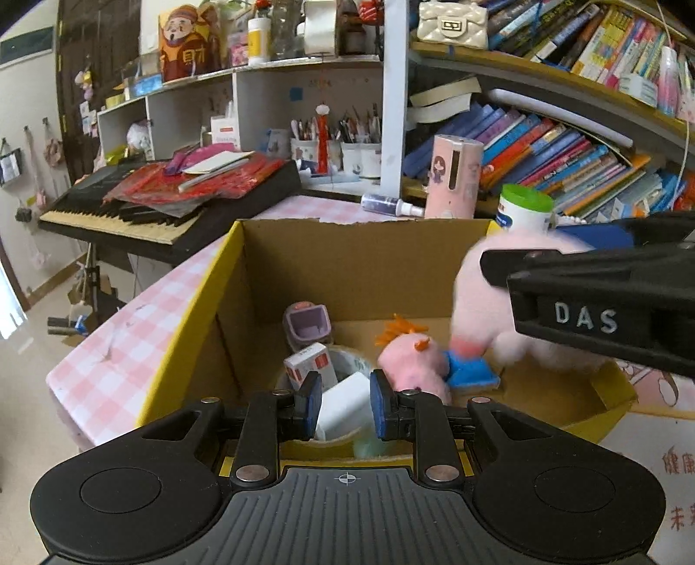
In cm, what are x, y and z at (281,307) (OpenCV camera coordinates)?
(-6.9, 0.7, 32.4)

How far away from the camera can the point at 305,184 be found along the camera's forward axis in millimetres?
731

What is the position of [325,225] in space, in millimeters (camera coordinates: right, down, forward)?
(-21, -65, 278)

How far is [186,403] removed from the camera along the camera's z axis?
146mm

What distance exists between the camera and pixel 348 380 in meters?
0.224

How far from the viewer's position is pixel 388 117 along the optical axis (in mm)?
518

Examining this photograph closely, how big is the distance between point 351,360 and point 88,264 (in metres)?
1.389

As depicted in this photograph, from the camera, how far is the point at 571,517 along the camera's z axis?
3.9 cm

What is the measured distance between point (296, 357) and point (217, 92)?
111.3cm

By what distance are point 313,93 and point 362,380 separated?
90.1 cm

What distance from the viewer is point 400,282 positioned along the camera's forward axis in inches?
12.48

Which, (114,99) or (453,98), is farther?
(114,99)

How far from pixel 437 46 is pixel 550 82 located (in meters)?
0.247

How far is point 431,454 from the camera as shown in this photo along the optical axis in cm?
6.6

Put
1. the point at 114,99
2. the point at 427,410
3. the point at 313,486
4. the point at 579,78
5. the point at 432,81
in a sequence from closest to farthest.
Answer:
the point at 313,486
the point at 427,410
the point at 579,78
the point at 432,81
the point at 114,99

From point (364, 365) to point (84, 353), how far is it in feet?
1.068

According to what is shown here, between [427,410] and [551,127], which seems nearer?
[427,410]

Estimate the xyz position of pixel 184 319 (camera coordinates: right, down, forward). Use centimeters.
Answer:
(-9.0, 1.1, 16.1)

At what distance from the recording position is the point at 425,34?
16.25 inches

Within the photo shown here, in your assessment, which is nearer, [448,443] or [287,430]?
[448,443]

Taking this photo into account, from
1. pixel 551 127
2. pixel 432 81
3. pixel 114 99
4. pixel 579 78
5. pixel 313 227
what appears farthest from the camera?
pixel 114 99

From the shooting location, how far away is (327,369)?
235mm

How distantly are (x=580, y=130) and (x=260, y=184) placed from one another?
648mm
